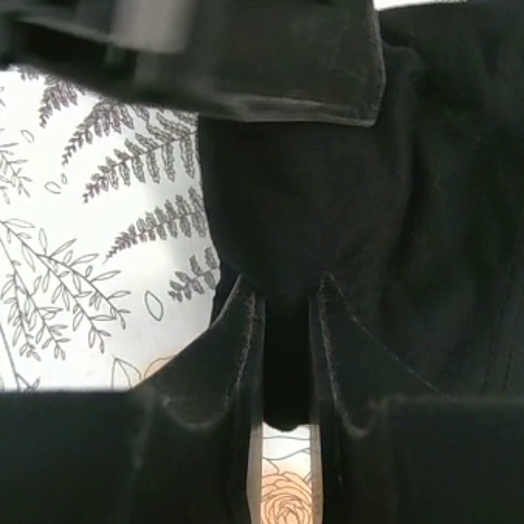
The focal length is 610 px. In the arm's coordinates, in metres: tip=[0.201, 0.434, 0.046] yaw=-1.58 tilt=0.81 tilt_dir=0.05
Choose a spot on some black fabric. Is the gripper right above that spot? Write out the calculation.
Black fabric: at (467, 219)
Going straight down, the gripper lands at: (299, 268)
Error right in the image ≈ 0.047 m
Error up in the image ≈ 0.015 m
Image right, in the arm's axes = (cos(yaw), sin(yaw)) = (cos(-1.58), sin(-1.58)) = (-0.009, -1.000)
Image up, in the arm's axes = (-sin(yaw), cos(yaw)) = (1.000, -0.009)
Move = error right × image right + error up × image up = 0.047 × (-0.009, -1.000) + 0.015 × (1.000, -0.009) = (0.015, -0.047) m
Target = tip + move = (0.201, 0.434) + (0.015, -0.047) = (0.216, 0.387) m
Length of the move = √(0.015² + (-0.047)²) = 0.049 m
Lined up (within 0.02 m)? 0.049 ≥ 0.02, so no
